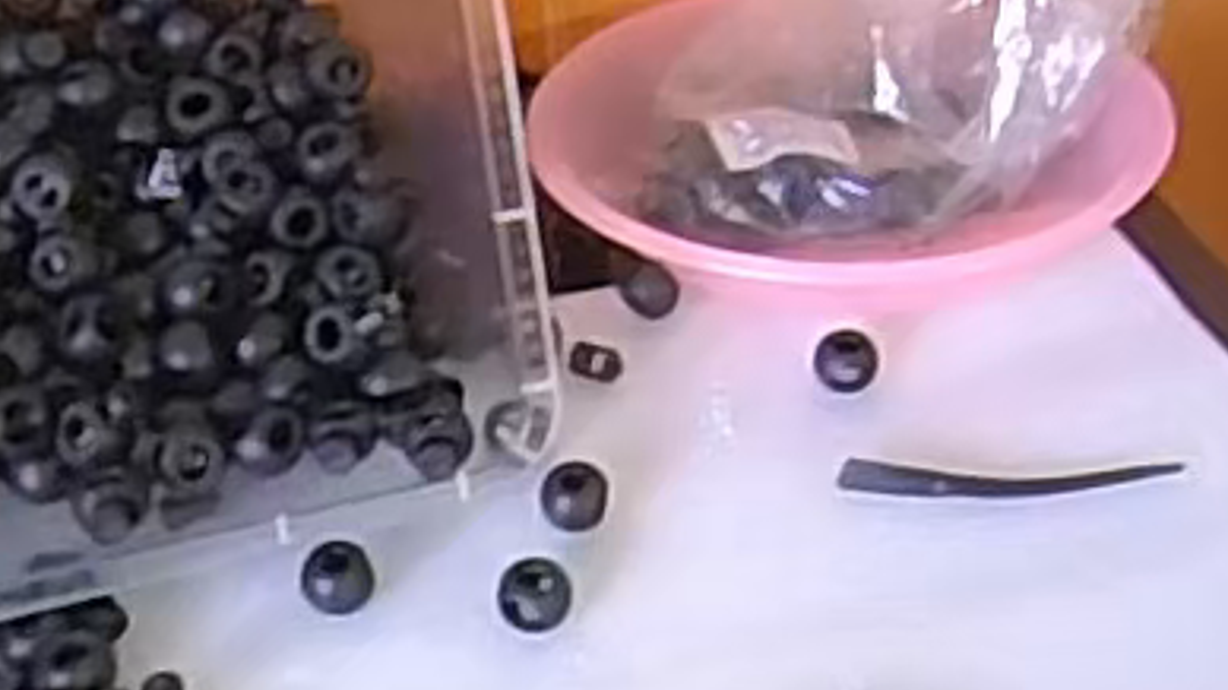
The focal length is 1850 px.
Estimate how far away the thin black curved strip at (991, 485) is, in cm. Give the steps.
Edge pixels: (837, 473), (1181, 475)
Actual span ≈ 8.9 cm
Span in the image = √((1181 − 837)² + (475 − 473)²) = 344 px
Distance from the camera = focal length × actual span / span in the image = 1850 × 8.9 / 344 = 47.9 cm
